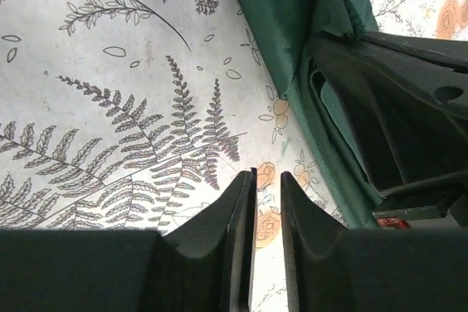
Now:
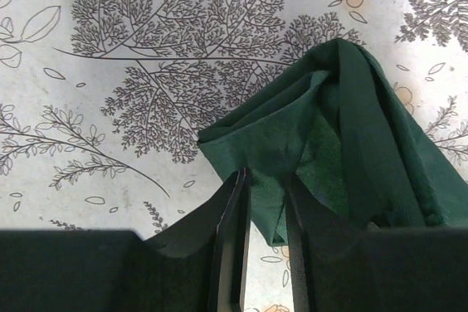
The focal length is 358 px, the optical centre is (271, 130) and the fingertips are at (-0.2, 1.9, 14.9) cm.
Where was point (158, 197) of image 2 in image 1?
[180, 51]
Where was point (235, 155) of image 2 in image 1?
out of view
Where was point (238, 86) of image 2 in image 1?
out of view
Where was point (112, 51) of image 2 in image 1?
out of view
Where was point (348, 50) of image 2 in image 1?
out of view
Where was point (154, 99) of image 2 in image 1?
out of view
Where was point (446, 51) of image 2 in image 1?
out of view
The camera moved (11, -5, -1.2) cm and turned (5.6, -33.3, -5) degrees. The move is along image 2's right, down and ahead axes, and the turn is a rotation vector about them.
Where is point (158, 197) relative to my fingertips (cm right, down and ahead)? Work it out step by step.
Same point in image 1: (180, 51)
Lens distortion: small
Without the rotation = (180, 51) rotated by (-5.6, 33.3, 5) degrees = (400, 88)
Disparity in x = 400 - 158 = 242 px
Pixels from centre = 400 - 271 = 129 px
Depth = (focal length · move right - pixels from centre · move ahead) / disparity = (358 · 11 - 129 · (-1.2)) / 242 = (3938 - (-154.8)) / 242 = 4092.8 / 242 = 16.9 cm
Right of the camera = (x - centre x) · depth / focal length = (158 - 271) · 16.9 / 358 = -5.3 cm
Down from the camera = (y - centre y) · depth / focal length = (197 - 130) · 16.9 / 358 = 3.2 cm
From the fingertips = (right, down, depth) - fingertips = (-5.3, 3.2, 16.9) - (-0.2, 1.9, 14.9) = (-5.1, 1.3, 2.0) cm
Would closing now pinch that exact spot? no
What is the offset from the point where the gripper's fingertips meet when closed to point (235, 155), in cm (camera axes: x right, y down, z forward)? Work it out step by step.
Same point in image 1: out of view, so can't triangulate
Depth by eye ≈ 15.5 cm
Right of the camera = (x - centre x) · depth / focal length = (235 - 271) · 15.5 / 358 = -1.6 cm
Down from the camera = (y - centre y) · depth / focal length = (155 - 130) · 15.5 / 358 = 1.1 cm
From the fingertips = (right, down, depth) - fingertips = (-1.6, 1.1, 15.5) - (-0.2, 1.9, 14.9) = (-1.4, -0.8, 0.6) cm
Would closing now pinch that exact spot? maybe
